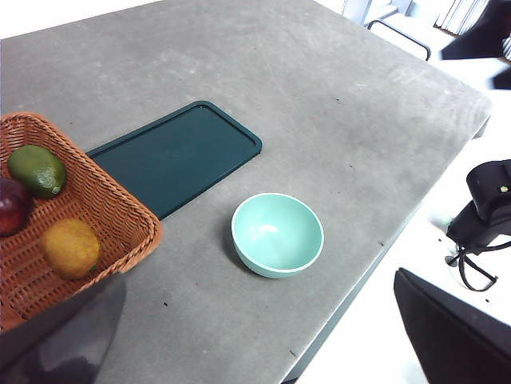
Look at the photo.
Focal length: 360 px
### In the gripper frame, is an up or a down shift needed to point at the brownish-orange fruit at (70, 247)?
Down.

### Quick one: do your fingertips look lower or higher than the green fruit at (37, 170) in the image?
Lower.

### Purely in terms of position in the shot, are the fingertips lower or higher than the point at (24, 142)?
Lower.

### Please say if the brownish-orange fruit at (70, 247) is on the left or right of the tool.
Left.

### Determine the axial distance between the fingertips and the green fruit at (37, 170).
32.2 centimeters.

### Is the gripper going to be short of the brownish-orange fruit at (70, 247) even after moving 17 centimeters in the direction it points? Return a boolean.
True

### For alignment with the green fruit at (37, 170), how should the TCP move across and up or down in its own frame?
Left 27.5 centimeters, down 5.9 centimeters.

